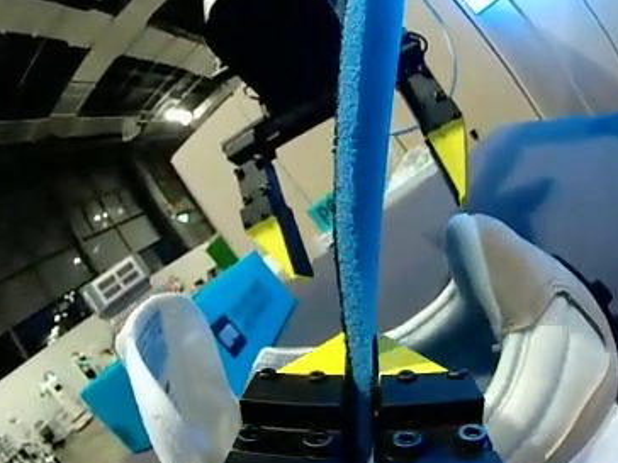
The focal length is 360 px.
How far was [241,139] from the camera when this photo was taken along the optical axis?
211mm

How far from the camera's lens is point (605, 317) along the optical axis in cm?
8.5

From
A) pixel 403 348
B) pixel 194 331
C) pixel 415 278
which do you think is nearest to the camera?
pixel 403 348

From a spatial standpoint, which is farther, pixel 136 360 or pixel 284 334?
pixel 284 334

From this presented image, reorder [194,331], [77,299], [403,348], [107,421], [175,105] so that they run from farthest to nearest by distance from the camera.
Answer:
[175,105], [77,299], [107,421], [194,331], [403,348]

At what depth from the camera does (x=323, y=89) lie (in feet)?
0.664

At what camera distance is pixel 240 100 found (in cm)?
240.7

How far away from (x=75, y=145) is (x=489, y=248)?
10006 mm

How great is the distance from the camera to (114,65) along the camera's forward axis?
6.015 metres

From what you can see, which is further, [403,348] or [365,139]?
[403,348]

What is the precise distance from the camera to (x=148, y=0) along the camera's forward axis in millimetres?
4942

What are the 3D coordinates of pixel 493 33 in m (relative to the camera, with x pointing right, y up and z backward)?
(1.042, 1.151, -1.647)

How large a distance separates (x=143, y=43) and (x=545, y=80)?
7.004 metres

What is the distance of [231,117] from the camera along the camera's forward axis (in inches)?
97.33

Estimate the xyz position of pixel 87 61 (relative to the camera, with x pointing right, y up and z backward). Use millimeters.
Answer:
(-4460, 3080, -5436)

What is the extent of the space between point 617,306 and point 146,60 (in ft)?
26.867

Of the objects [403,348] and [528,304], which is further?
[403,348]

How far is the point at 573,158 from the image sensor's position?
357 mm

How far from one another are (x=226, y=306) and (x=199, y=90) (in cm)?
836.0

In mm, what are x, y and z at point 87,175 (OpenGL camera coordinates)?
(-5693, 1246, -7802)

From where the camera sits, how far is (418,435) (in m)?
0.065

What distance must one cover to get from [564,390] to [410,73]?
16.6cm
